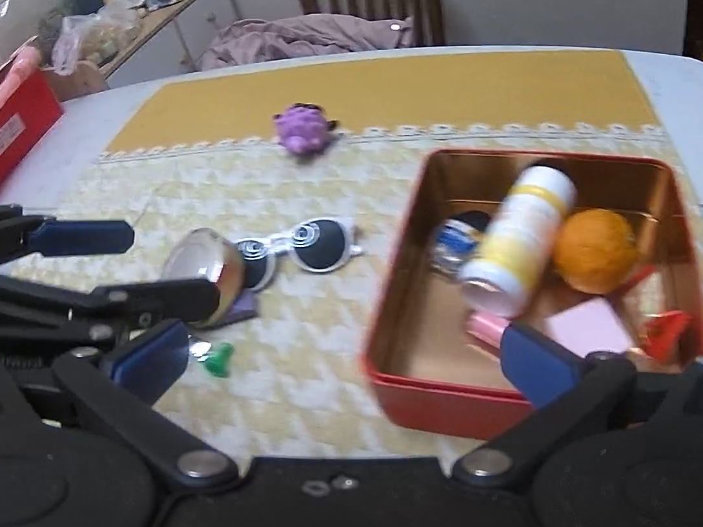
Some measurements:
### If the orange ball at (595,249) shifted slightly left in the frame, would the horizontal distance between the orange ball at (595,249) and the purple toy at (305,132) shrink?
Yes.

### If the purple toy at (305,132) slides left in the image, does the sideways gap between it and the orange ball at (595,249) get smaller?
No.

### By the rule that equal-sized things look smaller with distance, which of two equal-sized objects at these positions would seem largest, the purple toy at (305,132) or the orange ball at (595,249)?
The orange ball.

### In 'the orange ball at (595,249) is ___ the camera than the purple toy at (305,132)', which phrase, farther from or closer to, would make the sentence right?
Closer to.

